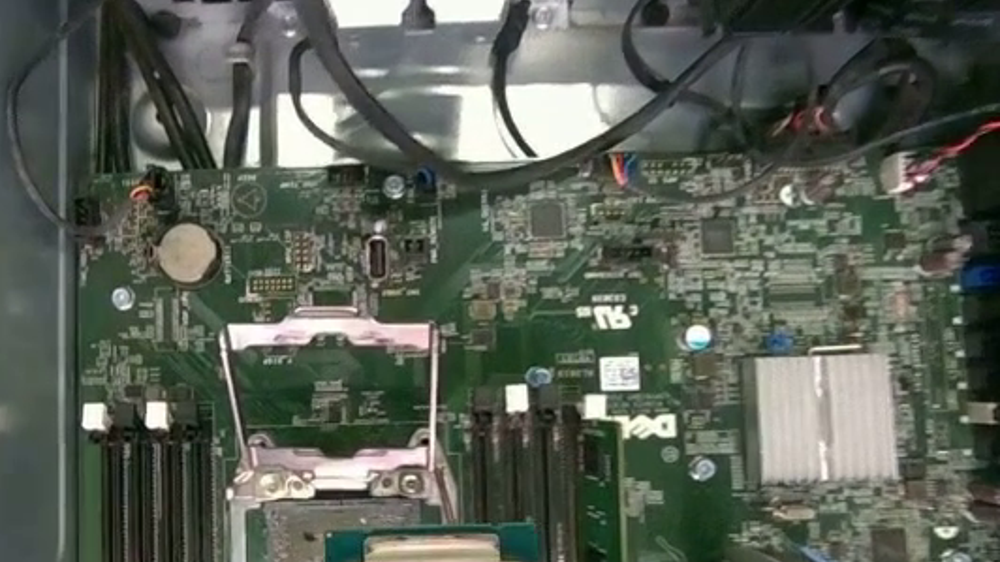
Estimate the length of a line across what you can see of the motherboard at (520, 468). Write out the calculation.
True span ≈ 30.0 cm
Edges: (80, 472), (975, 465)
Span in pixels = √((975 − 80)² + (472 − 465)²) = 895 px
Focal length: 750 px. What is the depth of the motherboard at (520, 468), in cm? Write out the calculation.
Depth = focal length × true span ÷ span in pixels = 750 × 30.0 ÷ 895 = 25.1 cm
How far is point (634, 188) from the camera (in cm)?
25.0
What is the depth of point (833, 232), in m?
0.253
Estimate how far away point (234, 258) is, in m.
0.257
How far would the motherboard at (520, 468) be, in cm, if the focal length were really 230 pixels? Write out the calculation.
Depth = focal length × true span ÷ span in pixels = 230 × 30.0 ÷ 895 = 7.7 cm
